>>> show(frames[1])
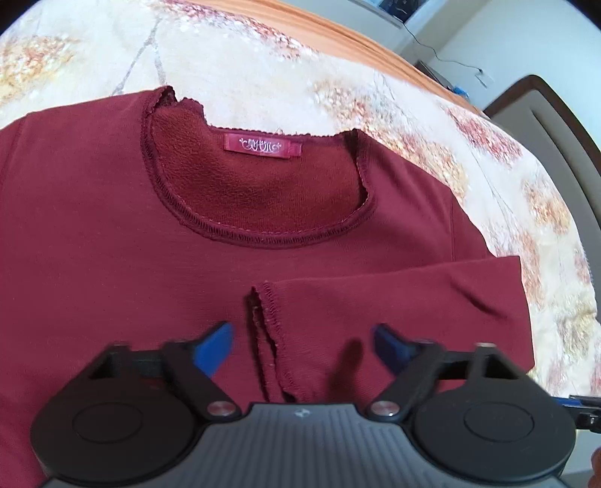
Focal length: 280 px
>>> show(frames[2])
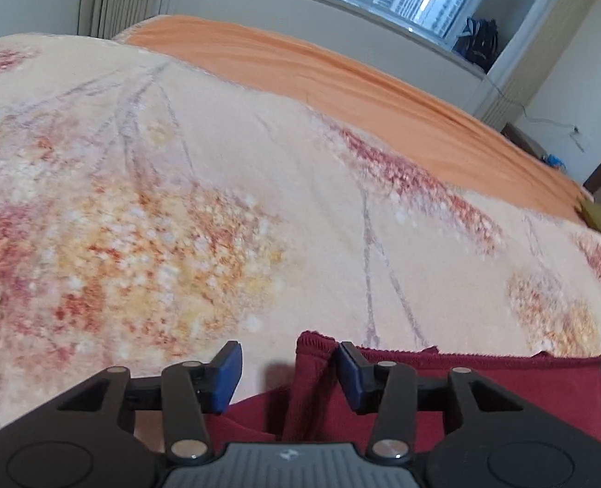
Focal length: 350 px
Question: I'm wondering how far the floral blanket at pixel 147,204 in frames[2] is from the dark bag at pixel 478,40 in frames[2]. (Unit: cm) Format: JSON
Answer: {"answer_cm": 300.6}

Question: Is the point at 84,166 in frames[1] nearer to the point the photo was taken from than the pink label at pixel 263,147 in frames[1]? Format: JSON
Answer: {"answer": true}

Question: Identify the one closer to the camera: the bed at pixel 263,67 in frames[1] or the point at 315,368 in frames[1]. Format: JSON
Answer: {"answer": "point at 315,368 in frames[1]"}

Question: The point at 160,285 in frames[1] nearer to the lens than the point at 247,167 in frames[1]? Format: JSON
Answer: {"answer": true}

